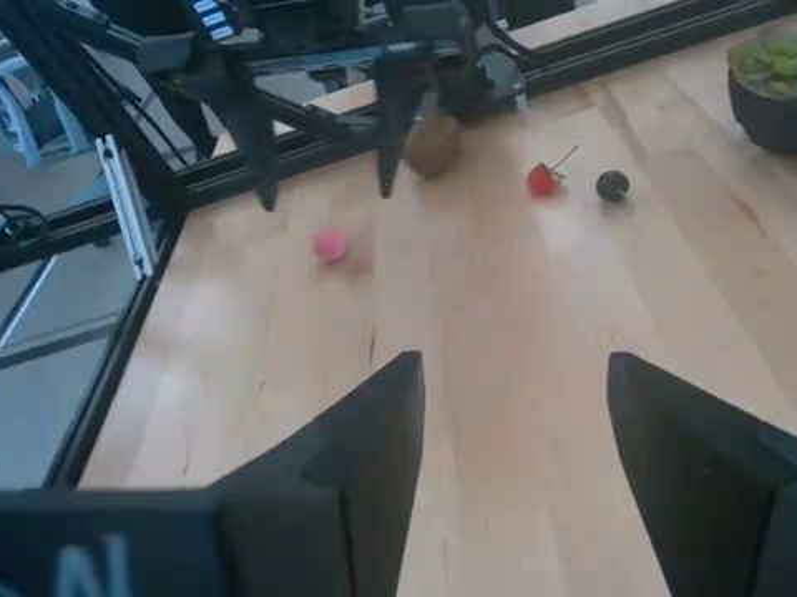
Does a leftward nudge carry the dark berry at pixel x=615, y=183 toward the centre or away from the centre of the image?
toward the centre
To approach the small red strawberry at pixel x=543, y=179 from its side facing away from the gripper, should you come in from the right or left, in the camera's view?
right
